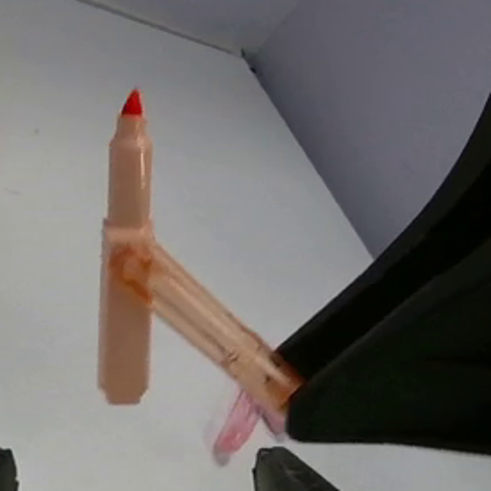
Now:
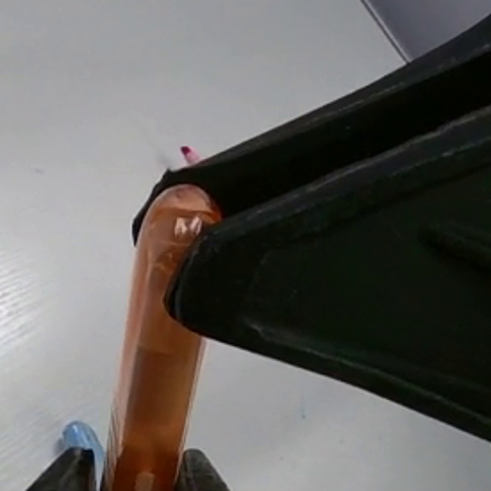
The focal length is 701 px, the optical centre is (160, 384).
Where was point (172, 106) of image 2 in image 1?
[225, 298]
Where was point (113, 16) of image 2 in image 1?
[184, 221]
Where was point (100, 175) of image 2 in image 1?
[165, 338]
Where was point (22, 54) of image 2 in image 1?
hidden
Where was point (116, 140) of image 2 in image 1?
hidden
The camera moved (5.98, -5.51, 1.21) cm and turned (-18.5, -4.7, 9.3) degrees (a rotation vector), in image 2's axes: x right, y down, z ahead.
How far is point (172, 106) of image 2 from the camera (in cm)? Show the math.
Same point in image 1: (225, 298)
Lens distortion: small
Without the rotation = (225, 298) rotated by (18.5, 4.7, -9.3) degrees = (257, 32)
Parallax in x = 257 - 172 = 85 px
Pixels from centre = 257 - 160 = 97 px
Depth = (focal length × move right - pixels from centre × move ahead) / parallax = (701 × 5.98 - 97 × 1.21) / 85 = (4191.98 - 117.37) / 85 = 4074.61 / 85 = 47.9 cm
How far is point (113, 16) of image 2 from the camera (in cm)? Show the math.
Same point in image 1: (184, 221)
Lens distortion: small
Without the rotation = (184, 221) rotated by (18.5, 4.7, -9.3) degrees = (199, -55)
Parallax in x = 199 - 113 = 86 px
Pixels from centre = 199 - 160 = 39 px
Depth = (focal length × move right - pixels from centre × move ahead) / parallax = (701 × 5.98 - 39 × 1.21) / 86 = (4191.98 - 47.19) / 86 = 4144.79 / 86 = 48.2 cm
